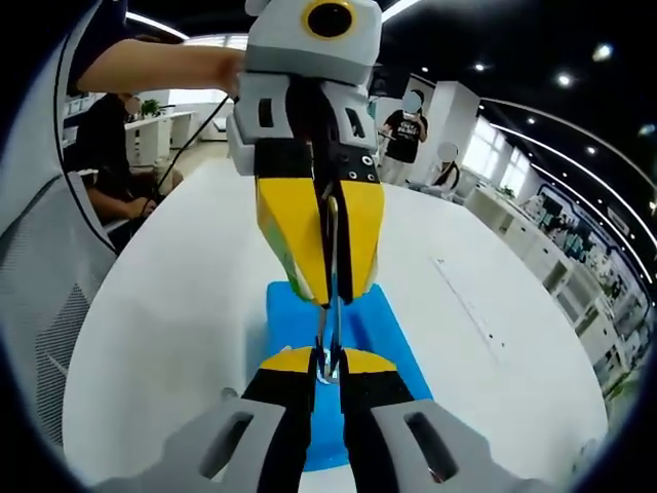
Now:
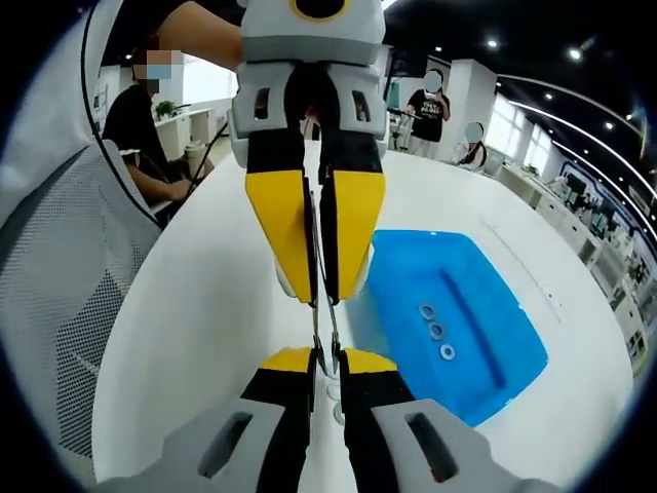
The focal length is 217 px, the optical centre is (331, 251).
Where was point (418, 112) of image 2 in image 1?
[394, 132]
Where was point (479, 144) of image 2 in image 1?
[453, 166]
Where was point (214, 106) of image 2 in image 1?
[196, 109]
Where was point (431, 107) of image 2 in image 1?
[408, 128]
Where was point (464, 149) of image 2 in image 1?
[437, 171]
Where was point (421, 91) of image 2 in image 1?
[400, 112]
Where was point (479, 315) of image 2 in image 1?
hidden
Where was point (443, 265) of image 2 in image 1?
[354, 312]
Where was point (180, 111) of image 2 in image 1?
[163, 111]
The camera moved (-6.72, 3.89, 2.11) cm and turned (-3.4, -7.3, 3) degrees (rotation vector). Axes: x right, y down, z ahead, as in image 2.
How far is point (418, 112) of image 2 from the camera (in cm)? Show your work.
Same point in image 1: (394, 132)
Lens distortion: too large to triangulate
Depth by eye ≈ 177.9 cm
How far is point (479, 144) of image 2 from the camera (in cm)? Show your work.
Same point in image 1: (453, 166)
Lens distortion: too large to triangulate
Depth by eye ≈ 185.0 cm
